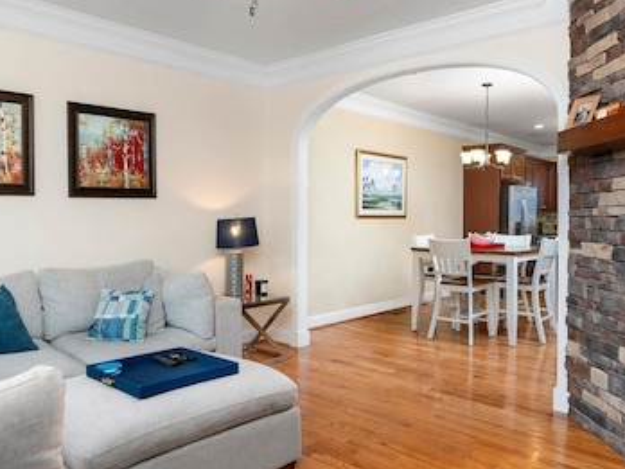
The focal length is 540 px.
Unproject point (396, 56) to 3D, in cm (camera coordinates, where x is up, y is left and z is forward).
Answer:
(137, -65, 411)

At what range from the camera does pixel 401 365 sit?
4.35 m

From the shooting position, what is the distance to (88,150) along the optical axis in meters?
4.02

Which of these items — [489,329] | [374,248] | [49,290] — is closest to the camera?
[49,290]

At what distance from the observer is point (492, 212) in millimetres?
7553

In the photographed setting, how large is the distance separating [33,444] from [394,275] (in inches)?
233

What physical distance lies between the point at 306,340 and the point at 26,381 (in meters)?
3.92

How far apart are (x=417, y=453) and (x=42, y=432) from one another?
203cm

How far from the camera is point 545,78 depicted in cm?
329

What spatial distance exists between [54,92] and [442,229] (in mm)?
5333

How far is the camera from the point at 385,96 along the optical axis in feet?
19.9

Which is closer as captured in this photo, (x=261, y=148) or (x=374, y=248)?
(x=261, y=148)

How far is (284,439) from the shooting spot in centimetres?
257

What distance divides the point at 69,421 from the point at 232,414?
0.63 m

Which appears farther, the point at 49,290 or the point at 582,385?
the point at 49,290

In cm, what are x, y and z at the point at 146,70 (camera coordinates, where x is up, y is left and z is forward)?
(129, 129, 433)

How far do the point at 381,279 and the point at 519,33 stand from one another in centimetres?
380

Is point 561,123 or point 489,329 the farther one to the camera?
point 489,329

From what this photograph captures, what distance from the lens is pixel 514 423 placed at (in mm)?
3131

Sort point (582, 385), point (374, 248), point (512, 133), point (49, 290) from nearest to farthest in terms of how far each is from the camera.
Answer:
point (582, 385), point (49, 290), point (374, 248), point (512, 133)

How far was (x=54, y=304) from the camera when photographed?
3535mm

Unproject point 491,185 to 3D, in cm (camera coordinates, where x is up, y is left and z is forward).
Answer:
(69, -256, 757)

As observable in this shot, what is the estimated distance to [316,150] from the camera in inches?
227
